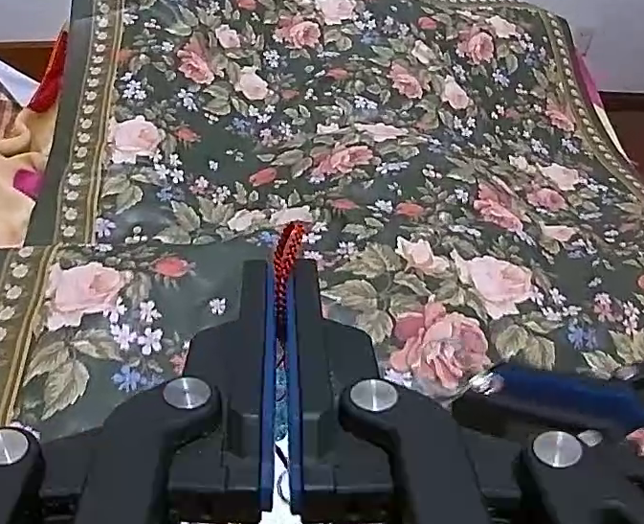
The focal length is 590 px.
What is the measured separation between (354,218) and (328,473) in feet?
1.109

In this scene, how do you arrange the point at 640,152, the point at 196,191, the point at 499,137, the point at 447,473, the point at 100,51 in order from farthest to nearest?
the point at 640,152 → the point at 499,137 → the point at 100,51 → the point at 196,191 → the point at 447,473

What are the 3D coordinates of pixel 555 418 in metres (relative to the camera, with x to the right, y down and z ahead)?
(0.067, 0.048, 0.158)

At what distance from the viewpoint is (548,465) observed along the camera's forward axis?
0.071 m

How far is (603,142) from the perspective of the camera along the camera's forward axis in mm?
770

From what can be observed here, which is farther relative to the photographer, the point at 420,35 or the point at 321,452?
the point at 420,35

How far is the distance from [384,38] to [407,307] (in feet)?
1.610

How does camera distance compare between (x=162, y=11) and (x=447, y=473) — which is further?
(x=162, y=11)

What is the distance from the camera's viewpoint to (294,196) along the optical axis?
1.692ft

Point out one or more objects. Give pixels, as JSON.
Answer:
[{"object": "red cord", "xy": [286, 255]}]

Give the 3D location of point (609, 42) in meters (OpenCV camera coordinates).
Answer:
(0.990, -0.688, 1.727)

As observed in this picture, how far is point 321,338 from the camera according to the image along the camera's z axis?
0.101 metres

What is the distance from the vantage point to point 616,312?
353 millimetres

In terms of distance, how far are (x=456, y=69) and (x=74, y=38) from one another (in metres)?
0.479

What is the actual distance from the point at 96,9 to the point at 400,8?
1.350 ft

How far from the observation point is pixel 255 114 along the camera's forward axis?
61.4cm

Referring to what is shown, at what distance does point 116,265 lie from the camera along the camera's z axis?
34.5 cm

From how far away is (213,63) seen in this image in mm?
617
